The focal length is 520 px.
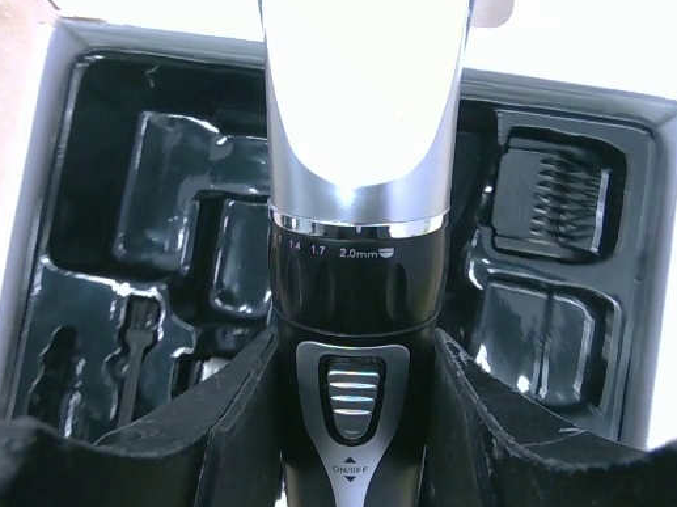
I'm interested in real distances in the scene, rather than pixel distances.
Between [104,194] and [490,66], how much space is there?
0.186 m

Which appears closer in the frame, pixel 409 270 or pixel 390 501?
pixel 409 270

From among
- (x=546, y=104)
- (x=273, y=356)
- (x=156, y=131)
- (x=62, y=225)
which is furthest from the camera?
(x=156, y=131)

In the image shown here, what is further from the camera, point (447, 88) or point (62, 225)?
point (62, 225)

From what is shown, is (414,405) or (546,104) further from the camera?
(546,104)

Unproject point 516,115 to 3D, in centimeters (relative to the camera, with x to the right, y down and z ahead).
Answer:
(7.3, -5.6, 21.1)

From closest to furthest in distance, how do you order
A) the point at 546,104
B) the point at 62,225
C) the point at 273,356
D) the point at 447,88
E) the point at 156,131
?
the point at 447,88 < the point at 273,356 < the point at 546,104 < the point at 62,225 < the point at 156,131

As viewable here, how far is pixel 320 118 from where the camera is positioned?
98 mm

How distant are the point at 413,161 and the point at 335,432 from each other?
0.208ft

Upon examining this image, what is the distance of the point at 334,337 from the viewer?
0.358ft

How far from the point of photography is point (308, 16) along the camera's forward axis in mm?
97

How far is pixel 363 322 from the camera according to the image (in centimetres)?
10.8

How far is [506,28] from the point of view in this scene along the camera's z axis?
20.8 centimetres

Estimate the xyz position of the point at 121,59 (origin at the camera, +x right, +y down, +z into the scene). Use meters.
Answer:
(-0.094, -0.083, 0.228)

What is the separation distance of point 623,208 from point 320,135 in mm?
156

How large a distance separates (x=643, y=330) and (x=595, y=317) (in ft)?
0.060

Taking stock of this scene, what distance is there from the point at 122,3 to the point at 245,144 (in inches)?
3.07

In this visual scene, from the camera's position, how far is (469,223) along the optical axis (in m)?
0.214

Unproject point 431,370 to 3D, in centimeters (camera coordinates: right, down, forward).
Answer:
(2.2, 2.8, 12.2)

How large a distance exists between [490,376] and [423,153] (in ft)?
0.151

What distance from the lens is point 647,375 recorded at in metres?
0.189

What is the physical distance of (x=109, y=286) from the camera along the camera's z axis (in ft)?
0.727

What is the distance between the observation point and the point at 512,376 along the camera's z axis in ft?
0.690
